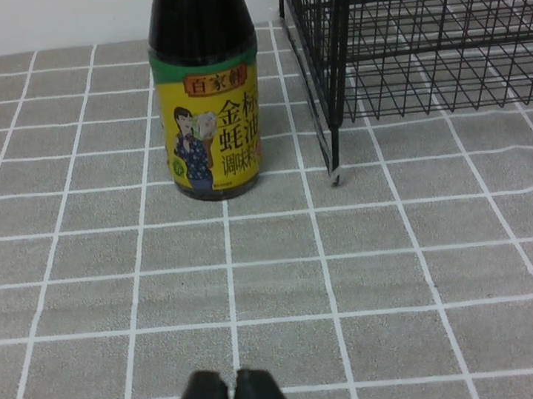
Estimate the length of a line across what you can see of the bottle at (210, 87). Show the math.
True span ≈ 5.4 cm
Edges: (155, 90), (257, 86)
Span in pixels = √((257 - 155)² + (90 - 86)²) = 102 px
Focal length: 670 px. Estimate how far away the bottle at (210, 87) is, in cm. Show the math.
Depth = focal length × true span / span in pixels = 670 × 5.4 / 102 = 35.5 cm
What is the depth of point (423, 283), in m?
0.328
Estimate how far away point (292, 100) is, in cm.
46.6
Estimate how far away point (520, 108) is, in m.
0.437
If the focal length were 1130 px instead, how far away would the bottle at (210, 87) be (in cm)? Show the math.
Depth = focal length × true span / span in pixels = 1130 × 5.4 / 102 = 59.8 cm
